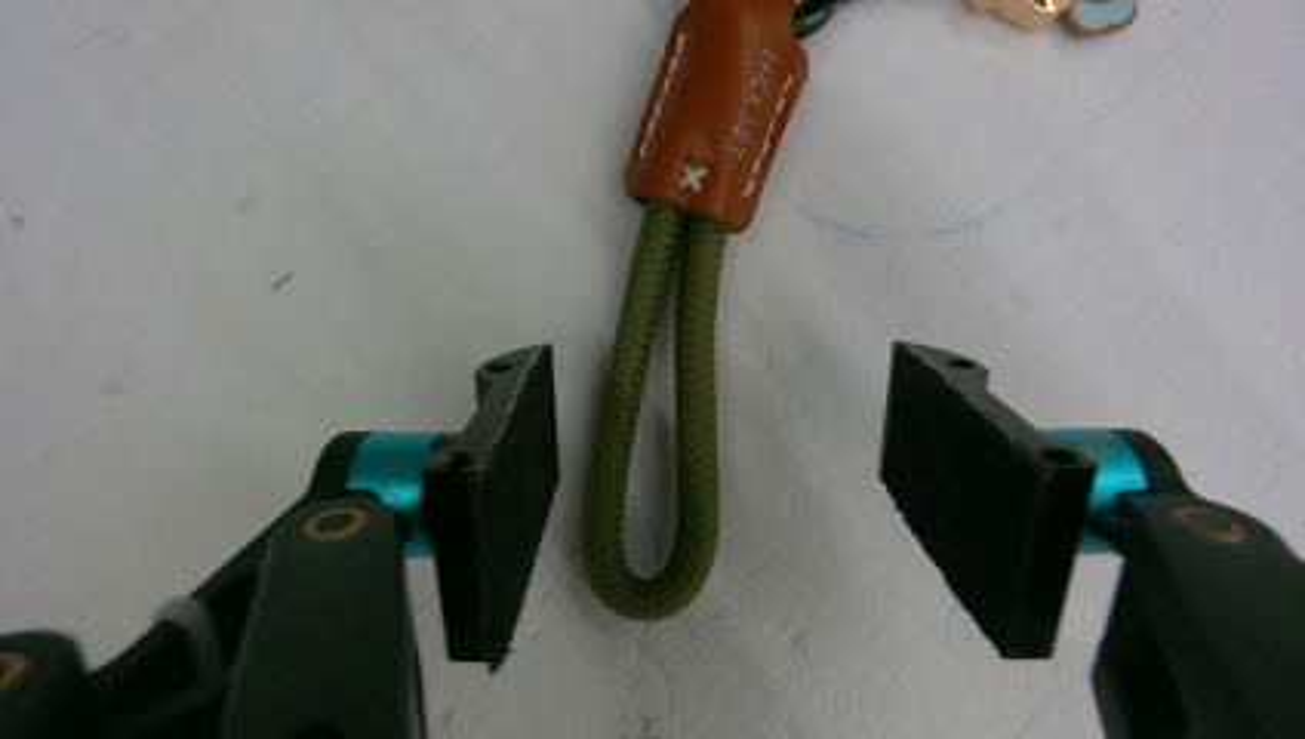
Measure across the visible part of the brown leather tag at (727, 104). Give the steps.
True span ~ 2.2 cm
Edges: (658, 81), (786, 124)
Span in pixels = sqrt((786 - 658)**2 + (124 - 81)**2) = 135 px
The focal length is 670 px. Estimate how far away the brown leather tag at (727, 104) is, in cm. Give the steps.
Depth = focal length * true span / span in pixels = 670 * 2.2 / 135 = 10.9 cm
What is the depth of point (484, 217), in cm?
11.7
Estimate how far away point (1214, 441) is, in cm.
12.3
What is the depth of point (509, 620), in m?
0.074
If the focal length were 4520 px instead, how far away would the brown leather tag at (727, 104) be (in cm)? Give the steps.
Depth = focal length * true span / span in pixels = 4520 * 2.2 / 135 = 73.7 cm
